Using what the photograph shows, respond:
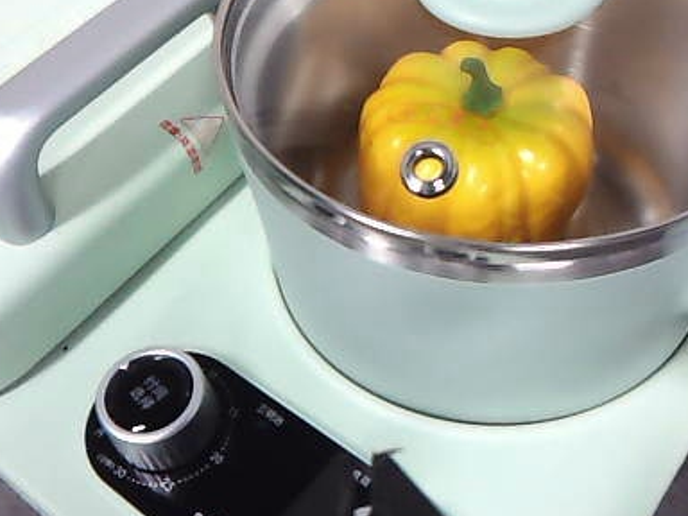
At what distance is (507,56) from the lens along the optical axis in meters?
0.273

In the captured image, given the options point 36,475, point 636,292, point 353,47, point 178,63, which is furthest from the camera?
point 178,63

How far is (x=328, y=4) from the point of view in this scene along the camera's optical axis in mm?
261

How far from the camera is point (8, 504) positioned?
308mm

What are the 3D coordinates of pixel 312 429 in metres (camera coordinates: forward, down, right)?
(0.254, 0.054, -0.010)

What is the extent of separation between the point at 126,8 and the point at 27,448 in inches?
5.73

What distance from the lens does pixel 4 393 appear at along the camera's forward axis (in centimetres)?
27.1

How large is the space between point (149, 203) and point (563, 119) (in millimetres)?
142

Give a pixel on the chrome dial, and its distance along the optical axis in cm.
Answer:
[156, 405], 24.1 cm

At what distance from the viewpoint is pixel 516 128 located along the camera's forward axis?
10.02 inches

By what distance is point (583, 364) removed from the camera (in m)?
0.222

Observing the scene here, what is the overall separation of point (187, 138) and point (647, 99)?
158 millimetres

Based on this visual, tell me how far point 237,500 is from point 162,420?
0.033m

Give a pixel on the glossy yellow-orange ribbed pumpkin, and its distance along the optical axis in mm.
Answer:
(479, 138), 253 mm

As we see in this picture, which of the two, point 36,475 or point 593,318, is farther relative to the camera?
point 36,475

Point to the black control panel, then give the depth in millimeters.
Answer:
(221, 481), 246 millimeters

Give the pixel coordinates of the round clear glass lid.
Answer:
(533, 61)

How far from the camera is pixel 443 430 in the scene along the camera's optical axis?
0.821ft

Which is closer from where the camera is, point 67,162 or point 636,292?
point 636,292

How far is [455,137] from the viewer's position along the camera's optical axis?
254 millimetres

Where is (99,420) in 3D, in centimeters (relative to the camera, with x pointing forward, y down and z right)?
(24.2, 4.9, -7.3)
